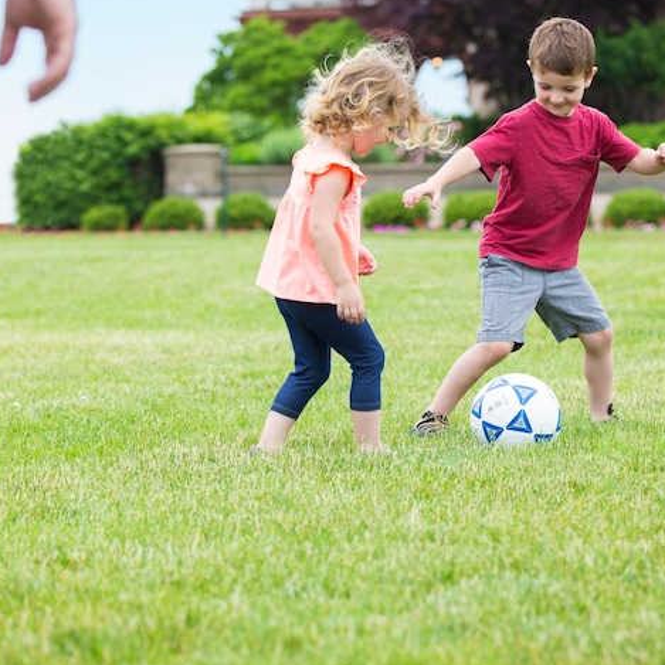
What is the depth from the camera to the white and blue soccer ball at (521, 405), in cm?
554.7
